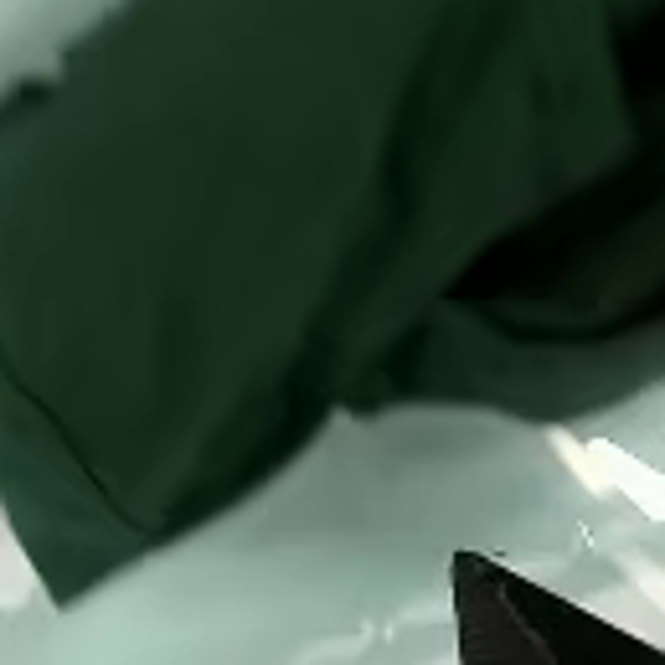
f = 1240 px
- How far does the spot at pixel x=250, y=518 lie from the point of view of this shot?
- approx. 355 mm
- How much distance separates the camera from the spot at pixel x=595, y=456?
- approx. 383 mm
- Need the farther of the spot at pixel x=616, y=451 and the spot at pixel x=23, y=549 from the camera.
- the spot at pixel x=616, y=451
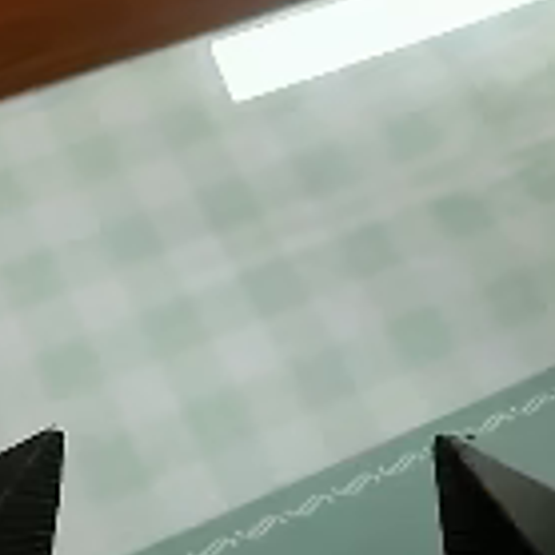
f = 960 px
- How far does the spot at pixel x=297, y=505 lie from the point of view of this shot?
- approx. 618 mm
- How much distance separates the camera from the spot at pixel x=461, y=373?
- approx. 668 mm
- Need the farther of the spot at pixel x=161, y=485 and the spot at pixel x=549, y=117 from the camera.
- the spot at pixel x=549, y=117
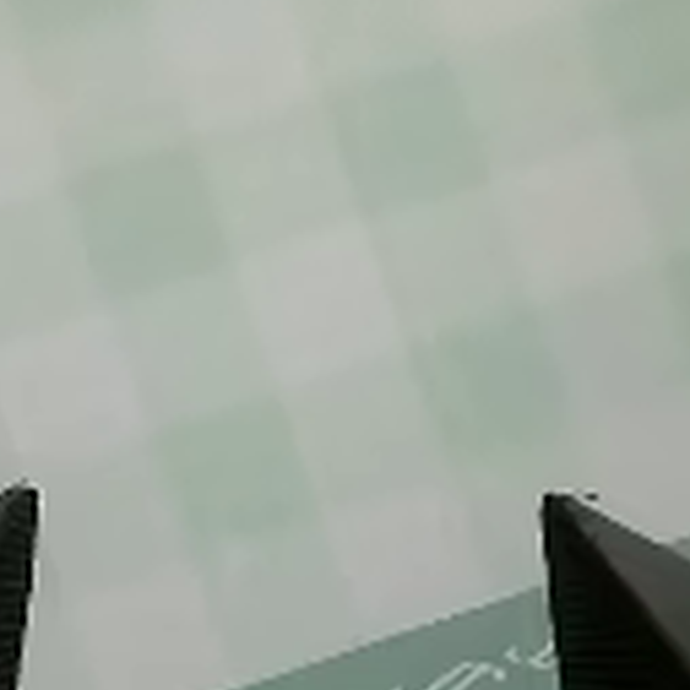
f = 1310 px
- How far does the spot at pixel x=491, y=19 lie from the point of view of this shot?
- approx. 374 mm
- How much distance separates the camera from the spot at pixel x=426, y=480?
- approx. 373 mm
